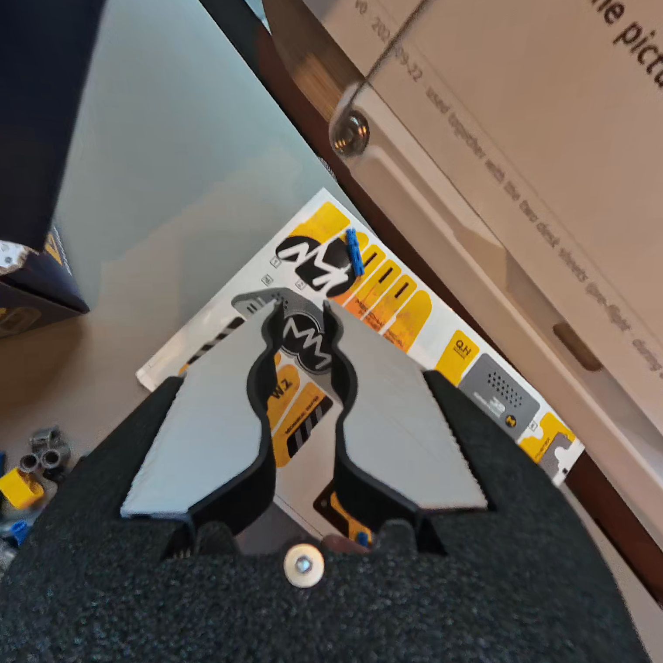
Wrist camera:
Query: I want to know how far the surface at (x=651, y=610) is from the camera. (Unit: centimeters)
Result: About 18.9 centimeters.
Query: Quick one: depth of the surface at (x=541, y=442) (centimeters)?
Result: About 18.8 centimeters.
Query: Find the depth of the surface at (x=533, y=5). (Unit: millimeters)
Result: About 83 millimeters.
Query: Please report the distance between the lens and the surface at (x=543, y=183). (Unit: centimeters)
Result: About 9.6 centimeters.
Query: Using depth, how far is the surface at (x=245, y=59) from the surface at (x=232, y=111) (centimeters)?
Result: About 3.2 centimeters.
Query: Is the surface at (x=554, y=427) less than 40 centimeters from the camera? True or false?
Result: True.
